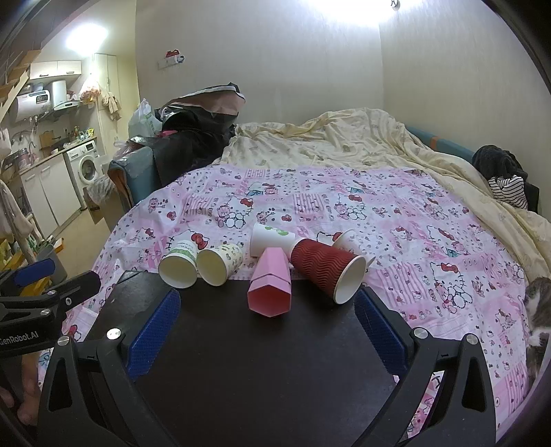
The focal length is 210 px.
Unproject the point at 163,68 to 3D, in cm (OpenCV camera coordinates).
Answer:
(-83.3, -128.9, 119.2)

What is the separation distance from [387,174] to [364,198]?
0.332 m

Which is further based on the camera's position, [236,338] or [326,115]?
[326,115]

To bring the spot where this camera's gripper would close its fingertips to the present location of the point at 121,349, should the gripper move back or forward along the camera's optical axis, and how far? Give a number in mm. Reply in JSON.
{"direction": "back", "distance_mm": 72}

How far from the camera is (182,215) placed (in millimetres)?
580

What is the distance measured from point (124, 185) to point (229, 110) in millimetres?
820

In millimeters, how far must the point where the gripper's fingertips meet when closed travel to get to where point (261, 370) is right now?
186

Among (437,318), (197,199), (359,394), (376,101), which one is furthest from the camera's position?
(376,101)

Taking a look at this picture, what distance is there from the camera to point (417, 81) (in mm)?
882

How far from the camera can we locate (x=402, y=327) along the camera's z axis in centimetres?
6.7

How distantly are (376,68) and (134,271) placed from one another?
2.029 metres

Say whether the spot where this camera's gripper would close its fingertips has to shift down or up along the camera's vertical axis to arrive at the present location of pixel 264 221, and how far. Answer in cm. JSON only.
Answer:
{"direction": "up", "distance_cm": 5.4}

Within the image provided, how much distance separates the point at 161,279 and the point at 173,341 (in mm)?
147

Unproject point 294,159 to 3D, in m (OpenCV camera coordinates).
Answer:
(0.138, -0.341, 1.007)

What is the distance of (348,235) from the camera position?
1.208 ft

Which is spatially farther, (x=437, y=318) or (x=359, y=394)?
(x=437, y=318)

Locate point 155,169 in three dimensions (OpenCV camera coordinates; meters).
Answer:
(-0.383, -0.204, 0.644)

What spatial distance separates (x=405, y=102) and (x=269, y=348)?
1.687 metres

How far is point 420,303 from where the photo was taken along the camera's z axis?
0.913ft

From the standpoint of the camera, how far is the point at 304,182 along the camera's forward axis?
0.724m

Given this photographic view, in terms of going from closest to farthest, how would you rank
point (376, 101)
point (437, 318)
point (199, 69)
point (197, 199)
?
point (437, 318), point (197, 199), point (199, 69), point (376, 101)

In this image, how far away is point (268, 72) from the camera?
1282mm

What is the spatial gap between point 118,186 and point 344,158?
102.5 cm

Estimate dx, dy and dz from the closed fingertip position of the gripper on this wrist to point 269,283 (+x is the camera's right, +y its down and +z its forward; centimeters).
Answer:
(0.4, 3.9, 15.5)

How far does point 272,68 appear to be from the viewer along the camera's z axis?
1.263 meters

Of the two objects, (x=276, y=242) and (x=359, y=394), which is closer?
(x=359, y=394)

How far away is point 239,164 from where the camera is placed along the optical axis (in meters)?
0.979
